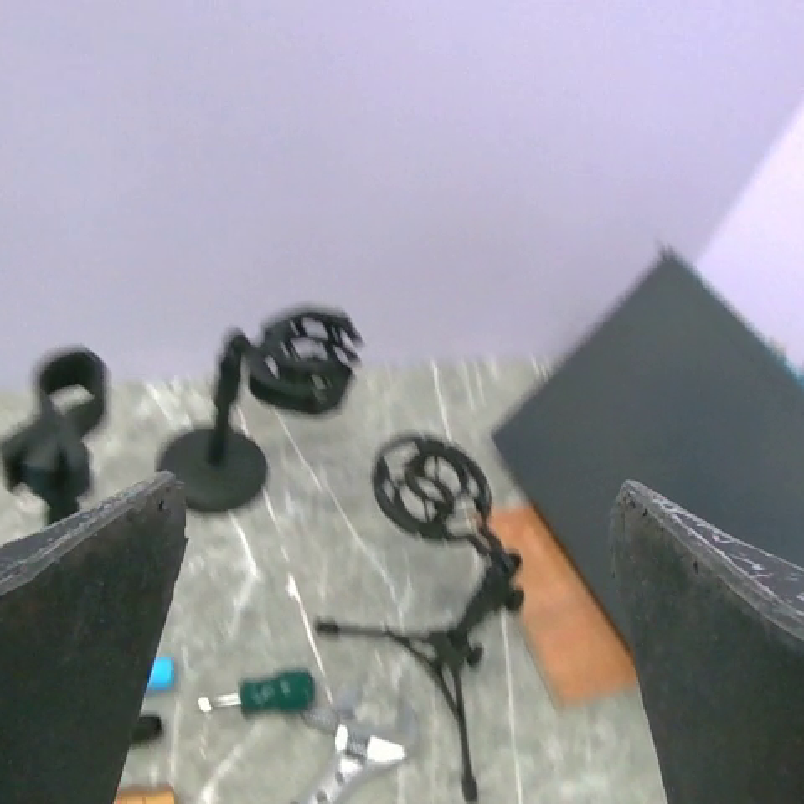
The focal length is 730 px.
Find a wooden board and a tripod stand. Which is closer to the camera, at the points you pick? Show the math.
Wooden board: pixel (573, 640), depth ≈ 71.9 cm
Tripod stand: pixel (421, 493), depth ≈ 57.2 cm
Depths: 57.2 < 71.9
Closer: tripod stand
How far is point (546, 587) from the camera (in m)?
0.755
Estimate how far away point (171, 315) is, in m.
0.761
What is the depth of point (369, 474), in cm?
80.5
